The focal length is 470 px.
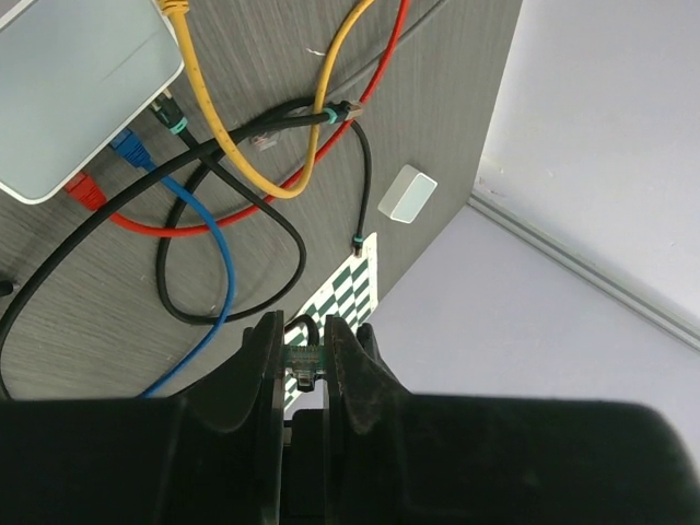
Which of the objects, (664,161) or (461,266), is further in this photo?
(461,266)

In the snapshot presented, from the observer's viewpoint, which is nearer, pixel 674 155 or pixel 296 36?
pixel 296 36

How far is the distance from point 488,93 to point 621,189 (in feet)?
0.84

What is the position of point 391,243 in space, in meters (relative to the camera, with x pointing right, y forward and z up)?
(0.064, 0.775, 0.031)

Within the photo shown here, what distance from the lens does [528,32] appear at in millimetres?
639

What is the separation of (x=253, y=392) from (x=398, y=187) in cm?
54.8

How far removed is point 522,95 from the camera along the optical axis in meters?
0.74

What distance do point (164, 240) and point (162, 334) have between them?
0.11m

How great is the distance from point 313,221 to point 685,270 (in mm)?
656

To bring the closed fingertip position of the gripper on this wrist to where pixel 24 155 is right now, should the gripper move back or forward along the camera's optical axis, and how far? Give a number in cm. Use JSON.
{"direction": "forward", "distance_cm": 3.7}

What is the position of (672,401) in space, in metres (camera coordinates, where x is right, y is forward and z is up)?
(0.570, 0.886, -0.248)

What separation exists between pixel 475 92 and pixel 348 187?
0.880 ft

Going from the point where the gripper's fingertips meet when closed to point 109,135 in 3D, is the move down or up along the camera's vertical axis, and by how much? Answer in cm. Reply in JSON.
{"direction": "up", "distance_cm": 7.9}

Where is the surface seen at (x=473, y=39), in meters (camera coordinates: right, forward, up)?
(0.137, 0.543, 0.250)

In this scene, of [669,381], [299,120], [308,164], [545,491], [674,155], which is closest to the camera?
[545,491]

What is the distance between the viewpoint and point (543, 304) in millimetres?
967

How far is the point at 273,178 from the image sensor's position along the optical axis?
0.39m

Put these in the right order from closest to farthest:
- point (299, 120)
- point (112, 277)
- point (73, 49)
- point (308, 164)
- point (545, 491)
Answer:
point (545, 491) → point (73, 49) → point (112, 277) → point (299, 120) → point (308, 164)

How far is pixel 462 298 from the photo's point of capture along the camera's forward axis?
98.3 centimetres

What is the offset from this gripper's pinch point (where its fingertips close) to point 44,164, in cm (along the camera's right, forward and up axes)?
(-11.7, 4.6, 6.1)

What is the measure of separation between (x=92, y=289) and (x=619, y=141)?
2.281 feet

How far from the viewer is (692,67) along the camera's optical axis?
1.797 ft

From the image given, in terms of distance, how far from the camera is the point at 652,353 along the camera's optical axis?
36.09 inches

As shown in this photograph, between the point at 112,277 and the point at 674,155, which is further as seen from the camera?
the point at 674,155

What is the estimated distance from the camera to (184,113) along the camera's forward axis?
0.884ft

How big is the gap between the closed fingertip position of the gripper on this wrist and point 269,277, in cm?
35.2

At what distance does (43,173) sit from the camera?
19.6 centimetres
